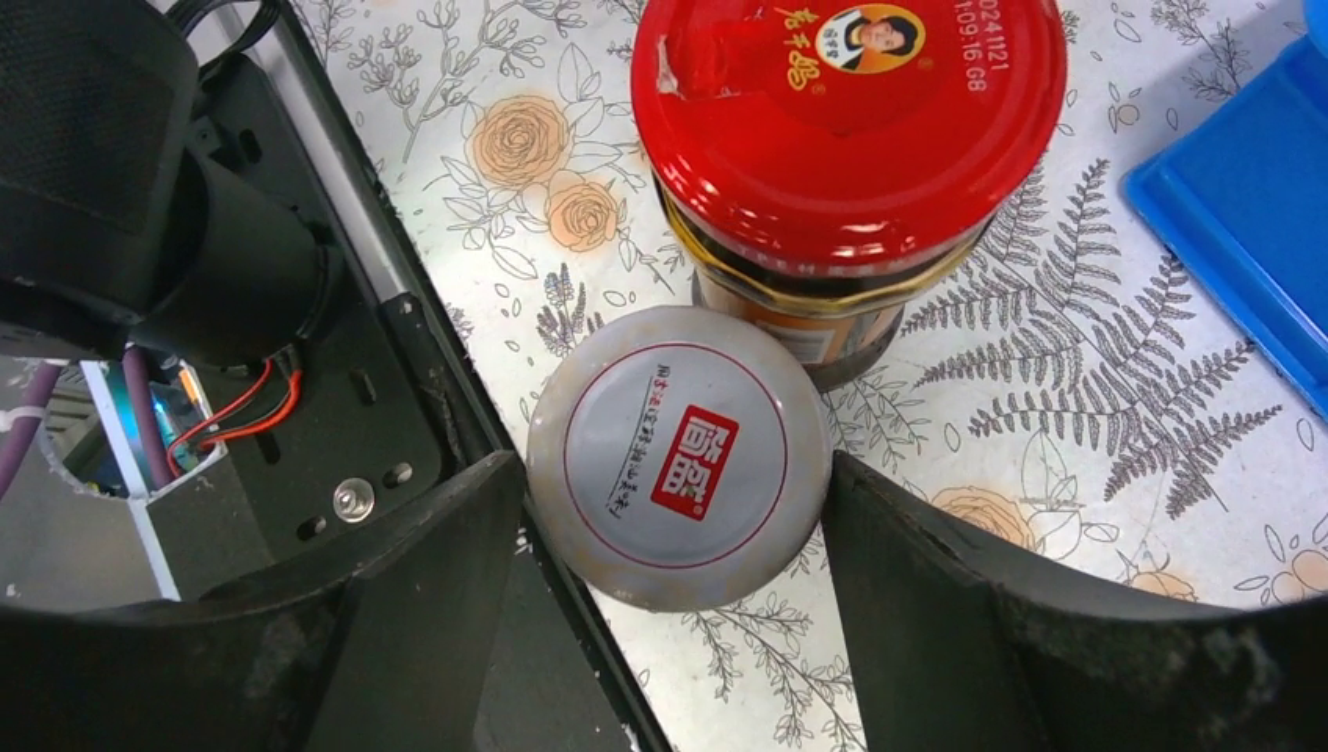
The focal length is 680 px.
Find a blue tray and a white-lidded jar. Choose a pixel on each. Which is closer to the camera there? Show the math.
Blue tray: at (1228, 195), depth ≈ 21.7 cm
White-lidded jar: at (680, 431), depth ≈ 13.2 cm
Compare the depths: 13.2 < 21.7
Answer: white-lidded jar
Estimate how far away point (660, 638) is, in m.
0.220
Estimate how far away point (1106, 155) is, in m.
0.230
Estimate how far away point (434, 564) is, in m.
0.098
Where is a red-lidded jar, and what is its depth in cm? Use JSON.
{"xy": [846, 121], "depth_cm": 9.9}
